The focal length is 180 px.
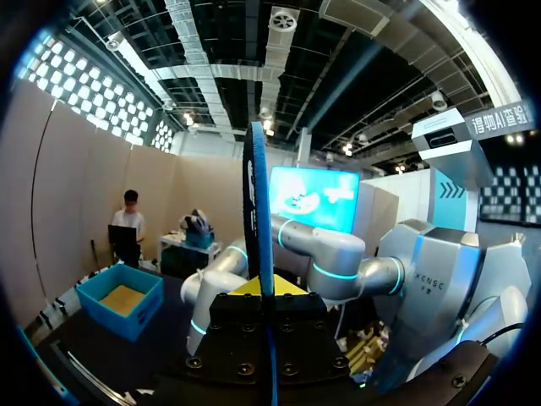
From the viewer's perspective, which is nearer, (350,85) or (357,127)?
(350,85)

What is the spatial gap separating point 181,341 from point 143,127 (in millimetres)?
6738

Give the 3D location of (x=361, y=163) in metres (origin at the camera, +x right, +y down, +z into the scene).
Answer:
(3.884, -1.832, 6.684)

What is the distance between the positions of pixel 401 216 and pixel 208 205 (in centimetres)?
320.7

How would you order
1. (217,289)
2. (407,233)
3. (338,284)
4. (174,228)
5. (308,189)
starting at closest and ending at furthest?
(217,289) < (338,284) < (407,233) < (308,189) < (174,228)

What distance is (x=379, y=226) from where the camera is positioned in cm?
237.7

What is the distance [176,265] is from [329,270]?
2.231 m

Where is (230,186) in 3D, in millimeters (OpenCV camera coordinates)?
(-557, -295, 2514)

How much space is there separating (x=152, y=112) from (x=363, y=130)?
7552 millimetres

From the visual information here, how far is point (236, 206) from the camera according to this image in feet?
8.207

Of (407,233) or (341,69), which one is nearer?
(407,233)

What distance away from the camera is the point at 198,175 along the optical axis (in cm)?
255.0

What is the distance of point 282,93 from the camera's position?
4.696 metres

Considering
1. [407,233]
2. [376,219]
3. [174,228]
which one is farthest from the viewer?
[174,228]

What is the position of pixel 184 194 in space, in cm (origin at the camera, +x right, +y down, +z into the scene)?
(-130.9, -20.1, 255.3)

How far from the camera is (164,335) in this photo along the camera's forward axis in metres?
0.494

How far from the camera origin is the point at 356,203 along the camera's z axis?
1.635 metres

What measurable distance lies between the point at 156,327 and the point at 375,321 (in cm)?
259.7

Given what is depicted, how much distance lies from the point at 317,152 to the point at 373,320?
253.59 inches

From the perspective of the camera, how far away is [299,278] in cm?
206.5

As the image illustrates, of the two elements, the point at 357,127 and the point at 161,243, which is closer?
the point at 161,243

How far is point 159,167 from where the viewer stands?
2.329 meters

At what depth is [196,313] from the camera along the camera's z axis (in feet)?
0.874
